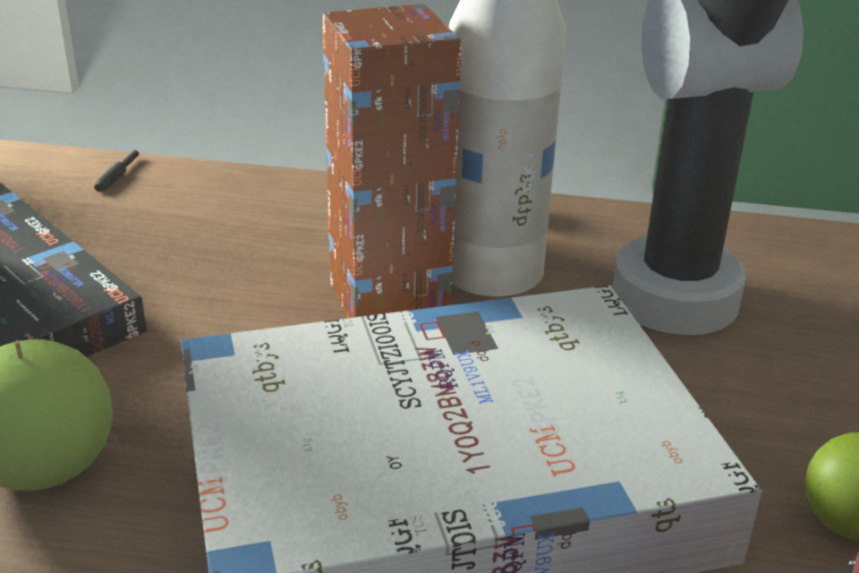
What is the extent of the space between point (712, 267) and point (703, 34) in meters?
0.172

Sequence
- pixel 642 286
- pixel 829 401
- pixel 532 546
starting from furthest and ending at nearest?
pixel 642 286, pixel 829 401, pixel 532 546

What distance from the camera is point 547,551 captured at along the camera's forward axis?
0.529 metres

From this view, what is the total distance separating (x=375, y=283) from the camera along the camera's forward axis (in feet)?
2.371

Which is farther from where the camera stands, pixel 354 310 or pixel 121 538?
pixel 354 310

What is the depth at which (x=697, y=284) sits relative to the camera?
0.739 metres

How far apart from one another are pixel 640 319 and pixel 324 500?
0.999 feet

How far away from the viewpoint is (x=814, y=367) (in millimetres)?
722

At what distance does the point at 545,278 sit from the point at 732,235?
0.170m

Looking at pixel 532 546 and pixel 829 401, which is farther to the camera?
pixel 829 401

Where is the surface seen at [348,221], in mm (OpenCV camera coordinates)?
(-52, -42, 706)

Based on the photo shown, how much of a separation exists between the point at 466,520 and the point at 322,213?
1.348 feet

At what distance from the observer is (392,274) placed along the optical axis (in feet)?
2.374

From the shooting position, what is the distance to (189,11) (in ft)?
11.736

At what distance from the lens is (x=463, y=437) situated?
57.4 centimetres

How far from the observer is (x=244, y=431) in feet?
1.882

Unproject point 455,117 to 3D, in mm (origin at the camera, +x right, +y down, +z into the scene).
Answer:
(16, -104, 678)
